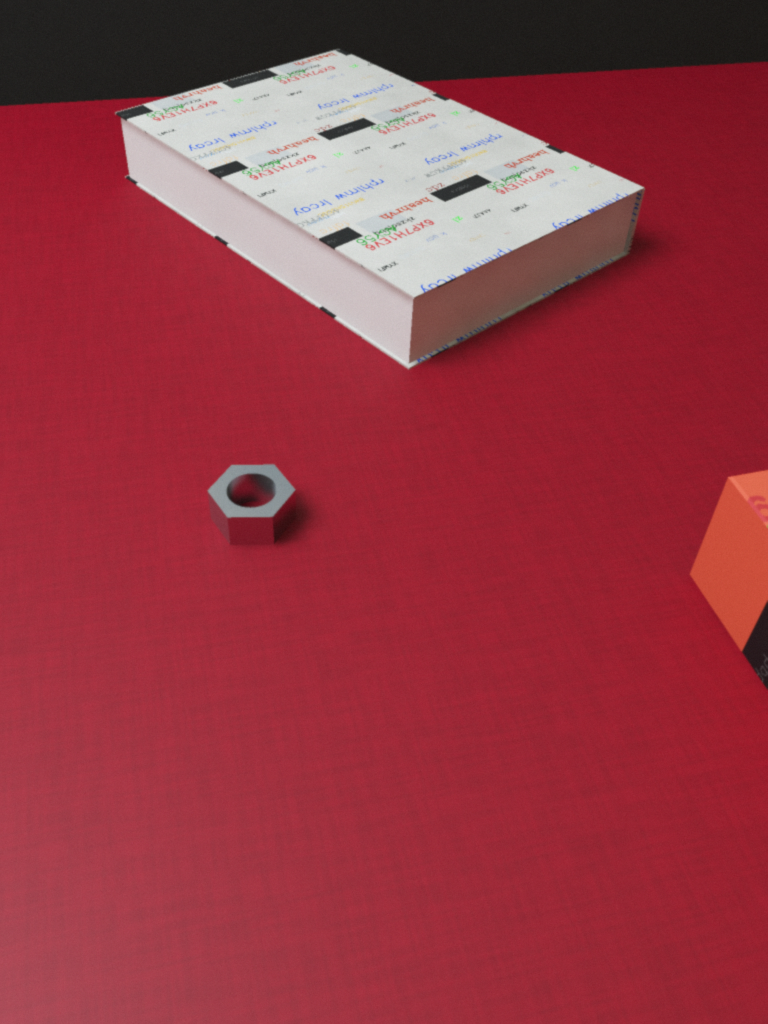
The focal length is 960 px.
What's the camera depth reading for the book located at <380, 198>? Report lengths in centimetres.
43.3 cm
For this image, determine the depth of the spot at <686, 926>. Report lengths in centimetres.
24.1 cm
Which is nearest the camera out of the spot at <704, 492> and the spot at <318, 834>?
The spot at <318, 834>
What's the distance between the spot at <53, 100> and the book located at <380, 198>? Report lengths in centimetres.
41.9 cm
